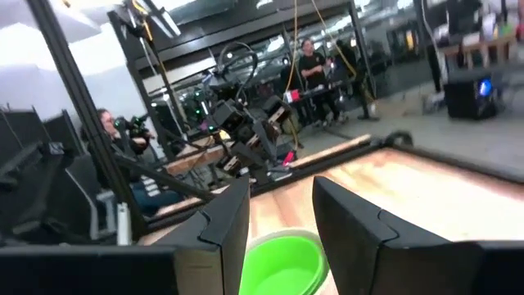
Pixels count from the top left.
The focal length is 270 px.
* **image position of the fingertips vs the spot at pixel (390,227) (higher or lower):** higher
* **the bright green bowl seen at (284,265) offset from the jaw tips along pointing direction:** 0.18m
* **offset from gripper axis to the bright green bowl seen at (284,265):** right: 0.02m, then down: 0.22m
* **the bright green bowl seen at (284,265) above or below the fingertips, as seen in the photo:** below
